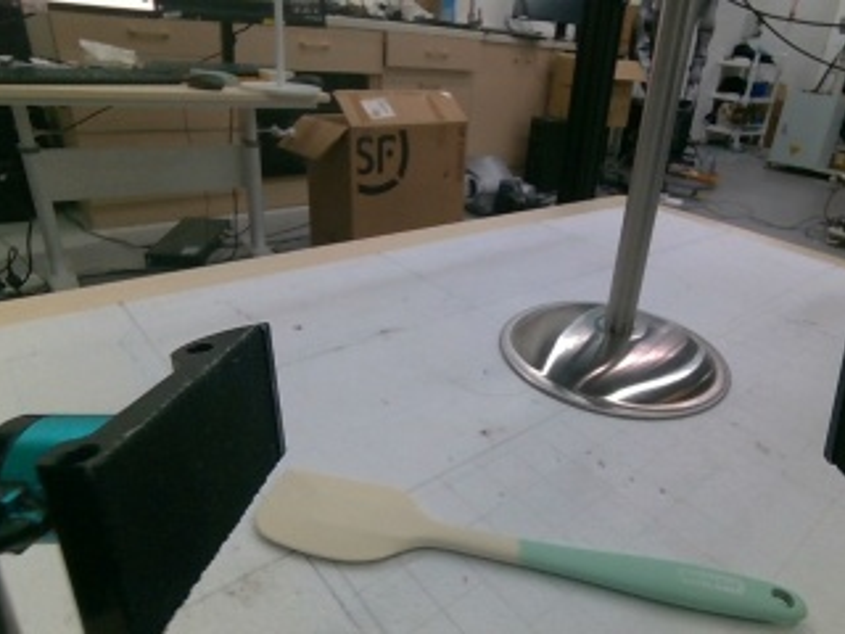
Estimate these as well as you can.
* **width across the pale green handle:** 17 millimetres
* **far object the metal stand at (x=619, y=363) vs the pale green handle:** the metal stand
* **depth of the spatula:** 231 millimetres
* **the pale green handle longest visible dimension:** 108 millimetres
